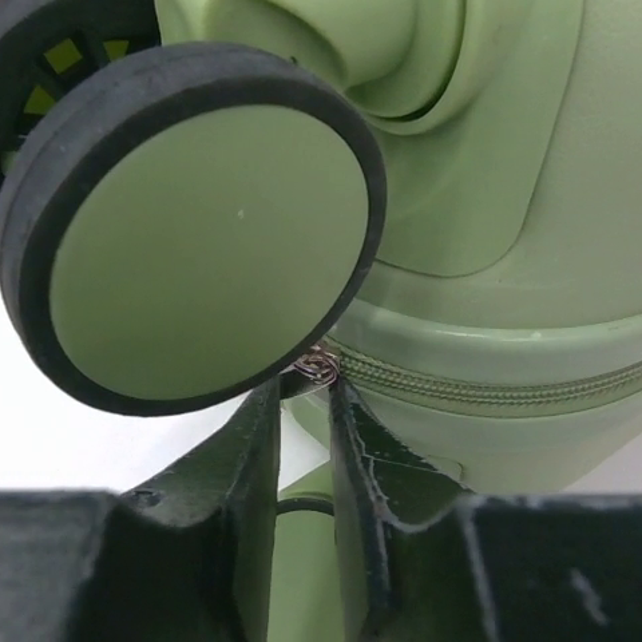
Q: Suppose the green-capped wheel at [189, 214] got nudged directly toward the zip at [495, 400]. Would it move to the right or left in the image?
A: Right.
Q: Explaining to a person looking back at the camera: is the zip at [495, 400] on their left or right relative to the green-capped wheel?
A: Left.
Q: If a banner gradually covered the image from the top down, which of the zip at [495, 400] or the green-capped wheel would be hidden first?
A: The green-capped wheel.
